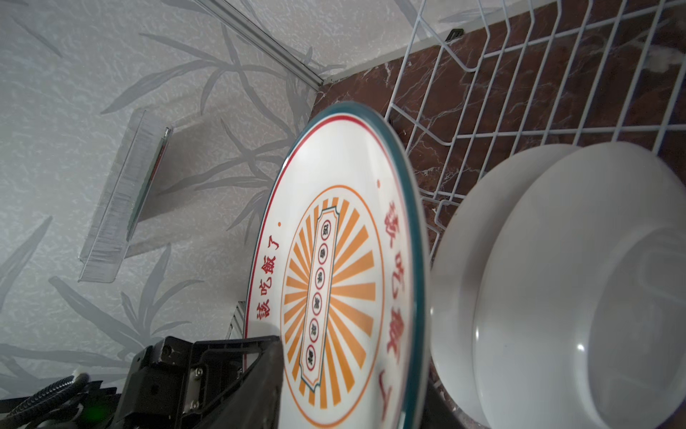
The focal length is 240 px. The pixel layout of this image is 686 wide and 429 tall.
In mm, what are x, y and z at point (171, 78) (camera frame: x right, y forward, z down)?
(-400, 594, -319)

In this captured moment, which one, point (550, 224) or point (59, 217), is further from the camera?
point (59, 217)

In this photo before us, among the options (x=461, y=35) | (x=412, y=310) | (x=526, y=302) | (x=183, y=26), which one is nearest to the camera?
(x=412, y=310)

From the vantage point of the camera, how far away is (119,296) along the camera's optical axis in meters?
0.625

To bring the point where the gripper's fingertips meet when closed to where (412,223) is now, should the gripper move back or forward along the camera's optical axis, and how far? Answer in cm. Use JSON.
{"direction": "back", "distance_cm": 2.7}

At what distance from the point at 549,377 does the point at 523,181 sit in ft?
0.321

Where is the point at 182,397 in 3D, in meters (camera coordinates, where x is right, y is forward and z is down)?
(-0.110, 0.174, 0.122)

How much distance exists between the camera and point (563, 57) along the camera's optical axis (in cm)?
28.4

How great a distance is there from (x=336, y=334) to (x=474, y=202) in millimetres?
111

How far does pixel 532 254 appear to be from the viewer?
0.409 ft

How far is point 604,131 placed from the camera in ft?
0.788

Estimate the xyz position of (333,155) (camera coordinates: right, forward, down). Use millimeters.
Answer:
(0, 142, -33)

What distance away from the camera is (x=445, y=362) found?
15.4 centimetres

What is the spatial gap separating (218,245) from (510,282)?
0.759 meters

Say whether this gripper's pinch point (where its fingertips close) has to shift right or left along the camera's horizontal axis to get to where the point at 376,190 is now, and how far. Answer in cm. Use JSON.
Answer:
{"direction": "right", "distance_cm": 1.8}

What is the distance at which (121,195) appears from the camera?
1.651 ft

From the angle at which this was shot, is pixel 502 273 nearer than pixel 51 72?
Yes

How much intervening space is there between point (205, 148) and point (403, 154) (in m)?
0.718

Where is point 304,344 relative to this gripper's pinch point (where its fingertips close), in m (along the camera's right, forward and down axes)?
(-0.017, 0.054, 0.023)

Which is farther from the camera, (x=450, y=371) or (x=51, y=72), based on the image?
(x=51, y=72)

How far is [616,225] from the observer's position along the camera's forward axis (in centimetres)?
12.3

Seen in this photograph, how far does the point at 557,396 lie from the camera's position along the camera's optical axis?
0.410 ft

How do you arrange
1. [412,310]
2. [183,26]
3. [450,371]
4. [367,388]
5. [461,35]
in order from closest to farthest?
[412,310]
[367,388]
[450,371]
[461,35]
[183,26]

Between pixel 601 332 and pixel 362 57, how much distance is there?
2.163 feet

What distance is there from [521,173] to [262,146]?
71.9cm

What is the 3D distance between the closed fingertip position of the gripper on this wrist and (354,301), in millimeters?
25

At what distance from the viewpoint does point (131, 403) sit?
16.0 centimetres
